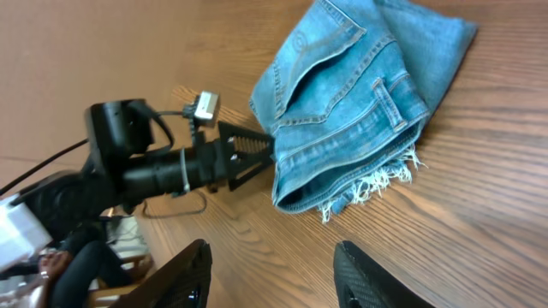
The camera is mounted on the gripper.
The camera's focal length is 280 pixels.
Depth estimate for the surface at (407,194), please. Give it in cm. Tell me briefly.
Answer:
Depth: 28.2 centimeters.
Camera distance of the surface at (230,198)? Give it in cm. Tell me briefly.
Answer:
Close to 49.8 centimeters.
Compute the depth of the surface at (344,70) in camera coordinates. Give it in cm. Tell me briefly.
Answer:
27.9 centimeters, roughly.
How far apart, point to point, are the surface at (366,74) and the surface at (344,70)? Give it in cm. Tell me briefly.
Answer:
roughly 2.5 centimeters
